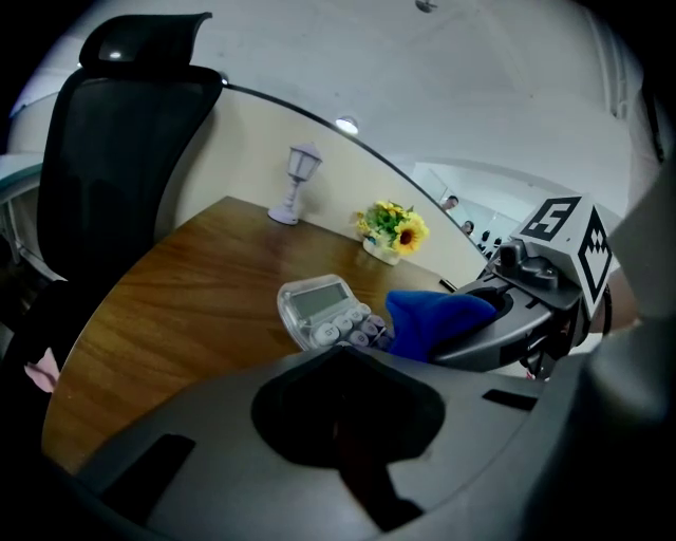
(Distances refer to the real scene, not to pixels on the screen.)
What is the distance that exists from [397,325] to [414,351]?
2.4 centimetres

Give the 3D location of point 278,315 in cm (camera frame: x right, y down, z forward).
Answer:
(-6.0, 4.7, 14.7)

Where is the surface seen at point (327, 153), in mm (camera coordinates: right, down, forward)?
(-31, -303, 368)

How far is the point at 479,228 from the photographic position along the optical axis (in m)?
3.042

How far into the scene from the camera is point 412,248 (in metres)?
0.417

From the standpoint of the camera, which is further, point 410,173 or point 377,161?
point 410,173

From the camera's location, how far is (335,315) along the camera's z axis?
151mm

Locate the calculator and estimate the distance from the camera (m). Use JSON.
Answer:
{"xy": [322, 310], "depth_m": 0.149}

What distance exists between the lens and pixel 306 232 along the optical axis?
1.235 ft

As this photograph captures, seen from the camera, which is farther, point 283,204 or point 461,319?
point 283,204

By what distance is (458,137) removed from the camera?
167.4cm

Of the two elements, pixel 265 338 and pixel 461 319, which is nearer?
pixel 461 319

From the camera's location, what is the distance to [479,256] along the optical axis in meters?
0.886

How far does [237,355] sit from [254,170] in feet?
1.364

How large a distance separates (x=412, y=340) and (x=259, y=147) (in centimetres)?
47.5

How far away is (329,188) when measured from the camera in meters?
0.422

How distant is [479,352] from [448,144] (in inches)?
125.69

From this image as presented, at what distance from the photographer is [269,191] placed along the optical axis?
0.377 metres
